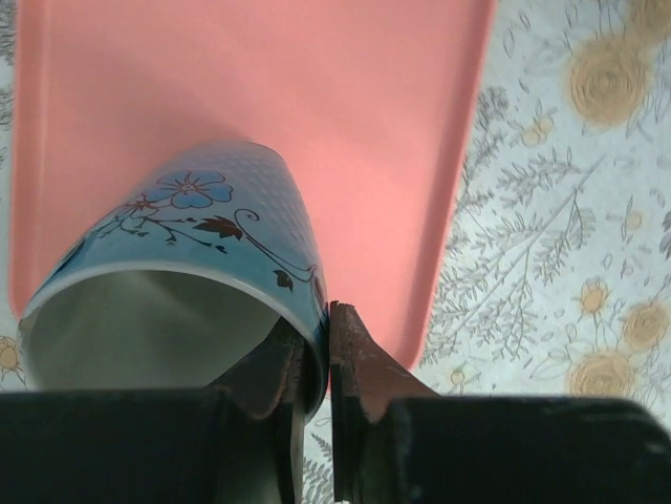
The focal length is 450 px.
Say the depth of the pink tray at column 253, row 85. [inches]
about 9.0 inches
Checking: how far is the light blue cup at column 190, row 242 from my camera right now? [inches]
about 4.1 inches
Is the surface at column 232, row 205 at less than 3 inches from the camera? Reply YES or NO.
NO
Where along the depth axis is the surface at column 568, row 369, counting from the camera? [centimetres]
about 26.8 centimetres
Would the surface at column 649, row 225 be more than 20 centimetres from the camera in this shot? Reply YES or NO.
YES
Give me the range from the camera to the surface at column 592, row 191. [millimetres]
about 249 millimetres
